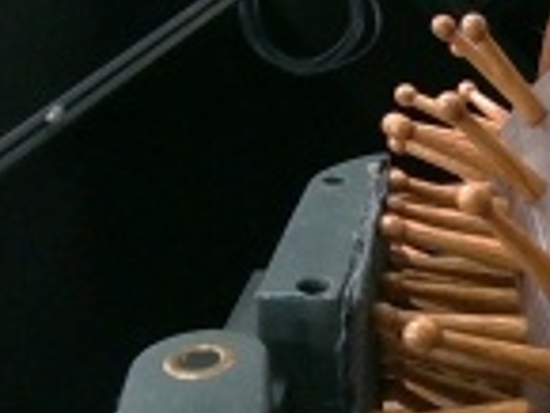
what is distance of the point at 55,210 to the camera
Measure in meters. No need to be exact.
I'd estimate 1.40 meters.
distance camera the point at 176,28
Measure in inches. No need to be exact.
The camera is 57 inches from the point at 176,28.
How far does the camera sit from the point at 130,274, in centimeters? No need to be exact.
Looks like 144 centimeters.
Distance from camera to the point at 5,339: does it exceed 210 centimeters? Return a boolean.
false
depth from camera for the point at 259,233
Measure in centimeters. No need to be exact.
The camera is 153 centimeters from the point at 259,233.
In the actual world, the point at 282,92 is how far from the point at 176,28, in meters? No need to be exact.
Just about 0.24 meters.
